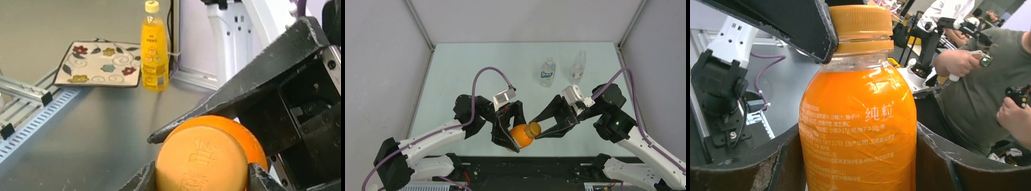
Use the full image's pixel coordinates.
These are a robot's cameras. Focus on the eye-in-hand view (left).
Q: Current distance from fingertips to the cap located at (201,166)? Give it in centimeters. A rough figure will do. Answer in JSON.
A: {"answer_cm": 2}
